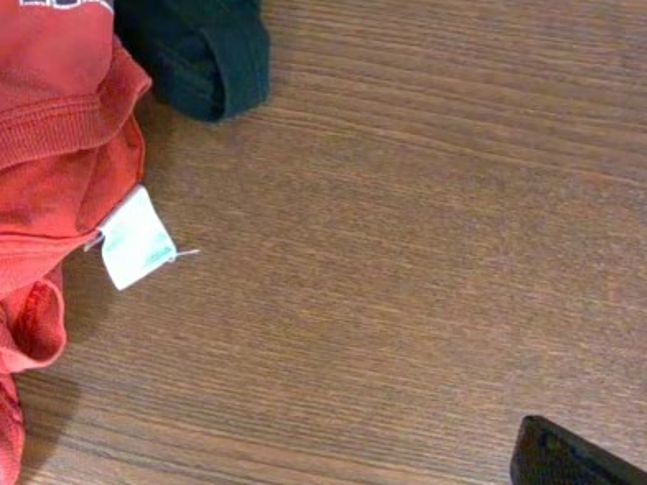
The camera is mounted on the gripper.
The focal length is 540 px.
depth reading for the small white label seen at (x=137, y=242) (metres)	0.244
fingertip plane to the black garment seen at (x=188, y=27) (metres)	0.183
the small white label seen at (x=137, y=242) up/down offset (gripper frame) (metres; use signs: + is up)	-0.028
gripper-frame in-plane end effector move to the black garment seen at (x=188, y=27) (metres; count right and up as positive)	[-0.030, 0.061]
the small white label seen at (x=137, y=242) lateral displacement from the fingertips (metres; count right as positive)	-0.054
